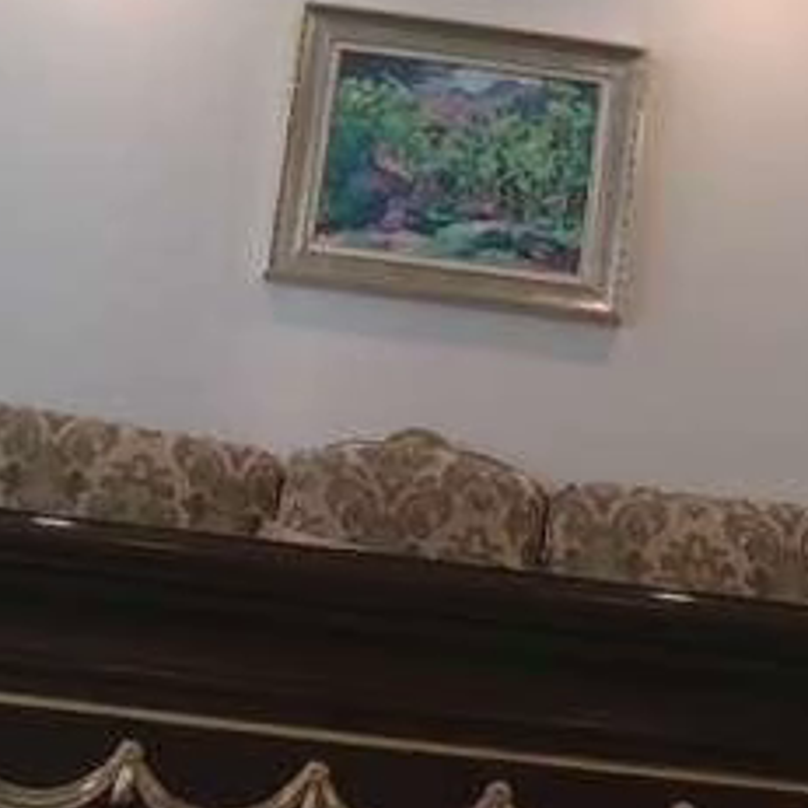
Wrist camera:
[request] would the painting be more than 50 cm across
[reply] Yep
